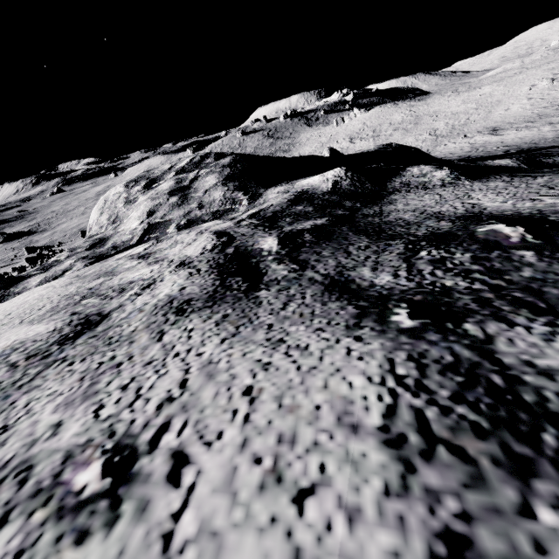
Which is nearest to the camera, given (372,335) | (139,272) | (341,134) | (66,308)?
(372,335)

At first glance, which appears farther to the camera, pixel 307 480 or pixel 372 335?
pixel 372 335

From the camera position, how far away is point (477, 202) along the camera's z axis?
2152 millimetres

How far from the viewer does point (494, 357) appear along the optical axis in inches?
29.1

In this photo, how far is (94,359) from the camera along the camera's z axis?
1121 mm

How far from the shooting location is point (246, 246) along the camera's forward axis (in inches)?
75.9

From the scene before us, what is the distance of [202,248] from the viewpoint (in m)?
2.10

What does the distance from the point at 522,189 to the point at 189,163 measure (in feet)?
18.9

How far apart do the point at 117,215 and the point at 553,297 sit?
625 cm

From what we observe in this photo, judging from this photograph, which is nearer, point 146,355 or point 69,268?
point 146,355

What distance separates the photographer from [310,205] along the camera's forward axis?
9.14ft

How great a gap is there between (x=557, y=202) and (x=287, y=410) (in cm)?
220

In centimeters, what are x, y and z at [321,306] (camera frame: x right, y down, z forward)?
(18, 11, 118)

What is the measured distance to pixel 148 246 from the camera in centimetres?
275

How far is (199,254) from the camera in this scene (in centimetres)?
196

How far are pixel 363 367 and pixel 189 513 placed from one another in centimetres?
51

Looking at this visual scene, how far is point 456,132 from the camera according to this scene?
132 ft

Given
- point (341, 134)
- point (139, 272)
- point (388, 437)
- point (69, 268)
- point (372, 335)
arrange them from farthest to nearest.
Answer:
point (341, 134) > point (69, 268) > point (139, 272) > point (372, 335) > point (388, 437)

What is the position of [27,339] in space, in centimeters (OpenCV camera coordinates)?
(-125, 30, 139)

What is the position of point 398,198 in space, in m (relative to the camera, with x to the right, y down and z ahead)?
(1.17, -0.79, 2.75)

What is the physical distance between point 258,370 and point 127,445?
38 centimetres

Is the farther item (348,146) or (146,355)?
(348,146)

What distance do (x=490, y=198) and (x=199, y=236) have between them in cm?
238
